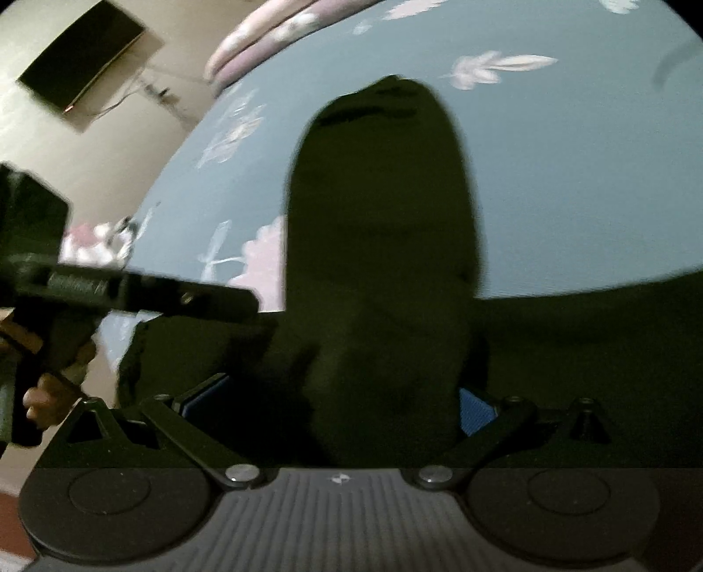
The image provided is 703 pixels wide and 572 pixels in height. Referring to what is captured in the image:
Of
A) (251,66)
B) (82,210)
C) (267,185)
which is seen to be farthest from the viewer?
(82,210)

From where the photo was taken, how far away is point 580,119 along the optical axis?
157 millimetres

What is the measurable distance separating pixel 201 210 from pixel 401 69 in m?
0.371

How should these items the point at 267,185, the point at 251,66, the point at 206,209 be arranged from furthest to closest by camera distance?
the point at 251,66
the point at 206,209
the point at 267,185

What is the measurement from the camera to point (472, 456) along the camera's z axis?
0.064 metres

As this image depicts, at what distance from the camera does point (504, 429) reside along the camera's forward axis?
7.3 centimetres

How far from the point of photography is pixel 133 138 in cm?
149.4

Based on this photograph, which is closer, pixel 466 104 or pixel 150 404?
pixel 150 404

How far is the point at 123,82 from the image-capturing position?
1.333 m

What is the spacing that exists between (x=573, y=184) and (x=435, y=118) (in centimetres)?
13.4

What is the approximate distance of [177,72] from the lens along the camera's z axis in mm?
1585

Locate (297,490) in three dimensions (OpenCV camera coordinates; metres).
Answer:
(-0.008, 0.035, 0.053)

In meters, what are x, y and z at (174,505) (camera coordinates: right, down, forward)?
(-0.030, 0.036, 0.044)

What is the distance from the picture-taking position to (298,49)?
2.237 feet

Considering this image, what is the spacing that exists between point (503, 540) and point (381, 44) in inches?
22.18

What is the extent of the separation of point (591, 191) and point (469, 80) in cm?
17.6

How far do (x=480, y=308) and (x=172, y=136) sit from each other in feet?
7.090

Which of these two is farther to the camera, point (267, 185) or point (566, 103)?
point (267, 185)

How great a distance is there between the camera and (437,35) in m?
0.313

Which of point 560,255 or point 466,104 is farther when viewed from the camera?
point 466,104

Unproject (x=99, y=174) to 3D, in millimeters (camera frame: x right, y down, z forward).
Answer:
(-1390, -726, 1397)

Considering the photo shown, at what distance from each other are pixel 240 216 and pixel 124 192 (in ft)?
5.610

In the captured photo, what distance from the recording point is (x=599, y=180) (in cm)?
13.9
